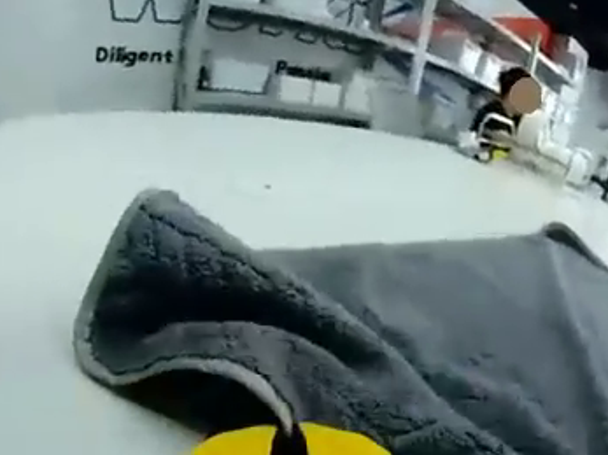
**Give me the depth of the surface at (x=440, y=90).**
I'd say 3.375 m.

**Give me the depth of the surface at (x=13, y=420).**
I'd say 0.102 m.

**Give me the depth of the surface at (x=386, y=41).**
I'd say 2.284 m.

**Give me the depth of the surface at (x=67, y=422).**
I'd say 0.112 m.

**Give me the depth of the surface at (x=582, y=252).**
I'd say 0.439 m.

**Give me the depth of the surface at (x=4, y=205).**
I'd say 0.271 m.

